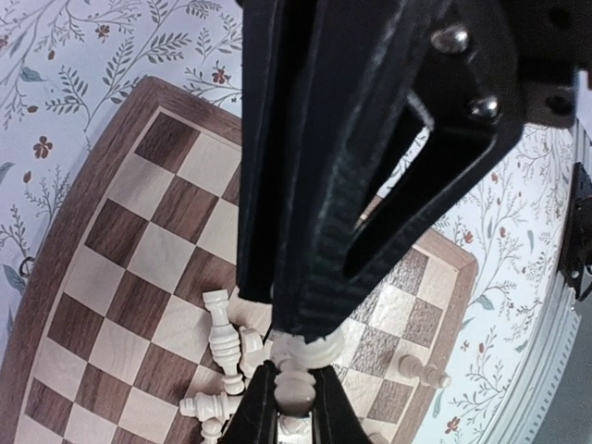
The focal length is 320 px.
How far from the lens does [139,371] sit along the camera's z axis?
149 mm

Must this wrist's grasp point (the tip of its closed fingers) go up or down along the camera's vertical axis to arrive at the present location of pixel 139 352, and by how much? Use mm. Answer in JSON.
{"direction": "down", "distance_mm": 24}

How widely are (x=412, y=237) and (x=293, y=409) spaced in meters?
0.05

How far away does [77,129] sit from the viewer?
180mm

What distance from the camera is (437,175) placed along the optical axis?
0.07 meters

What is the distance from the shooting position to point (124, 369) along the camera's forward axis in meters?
0.15

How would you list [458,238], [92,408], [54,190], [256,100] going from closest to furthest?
[256,100] → [92,408] → [54,190] → [458,238]

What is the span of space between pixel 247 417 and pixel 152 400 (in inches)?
4.88

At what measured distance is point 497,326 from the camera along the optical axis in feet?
0.84

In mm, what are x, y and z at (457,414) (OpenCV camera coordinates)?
(154, 186, 230)

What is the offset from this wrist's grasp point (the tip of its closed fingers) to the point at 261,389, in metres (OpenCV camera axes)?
(-0.009, -0.006, -0.019)

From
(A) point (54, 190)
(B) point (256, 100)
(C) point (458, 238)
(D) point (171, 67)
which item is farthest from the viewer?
(C) point (458, 238)

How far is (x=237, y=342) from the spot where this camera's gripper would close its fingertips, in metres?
0.07

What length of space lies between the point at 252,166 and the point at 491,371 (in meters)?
0.32

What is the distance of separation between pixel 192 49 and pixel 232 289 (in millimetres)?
181

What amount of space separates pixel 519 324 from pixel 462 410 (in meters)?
0.11

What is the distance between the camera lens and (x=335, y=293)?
0.198 feet

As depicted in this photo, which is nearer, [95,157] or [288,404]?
[288,404]

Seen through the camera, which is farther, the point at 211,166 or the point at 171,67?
the point at 171,67

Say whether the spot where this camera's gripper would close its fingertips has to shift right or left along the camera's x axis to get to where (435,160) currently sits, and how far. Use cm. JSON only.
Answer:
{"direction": "right", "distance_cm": 3.3}

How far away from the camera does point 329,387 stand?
0.07m

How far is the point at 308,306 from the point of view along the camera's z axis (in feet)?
0.19

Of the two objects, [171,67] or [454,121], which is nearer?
[454,121]

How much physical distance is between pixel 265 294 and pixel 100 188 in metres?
0.14

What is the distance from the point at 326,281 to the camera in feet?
0.19

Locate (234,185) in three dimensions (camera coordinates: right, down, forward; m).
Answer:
(-0.034, -0.019, 0.181)

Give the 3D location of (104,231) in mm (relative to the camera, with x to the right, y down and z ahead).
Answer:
(-106, 8, 156)
